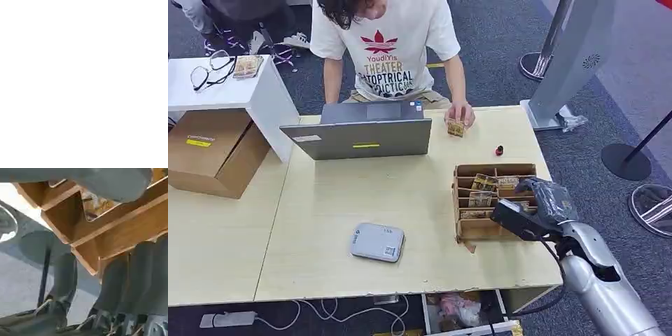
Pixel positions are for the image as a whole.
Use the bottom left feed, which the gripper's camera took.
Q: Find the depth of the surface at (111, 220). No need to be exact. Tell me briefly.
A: Maybe 176 mm.
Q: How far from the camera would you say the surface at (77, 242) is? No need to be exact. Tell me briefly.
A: 191 mm, roughly.
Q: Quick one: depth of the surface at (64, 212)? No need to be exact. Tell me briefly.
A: Roughly 193 mm.
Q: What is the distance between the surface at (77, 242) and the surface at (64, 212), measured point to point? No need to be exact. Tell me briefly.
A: roughly 19 mm
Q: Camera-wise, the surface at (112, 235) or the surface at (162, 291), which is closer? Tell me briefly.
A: The surface at (162, 291) is nearer the lens.
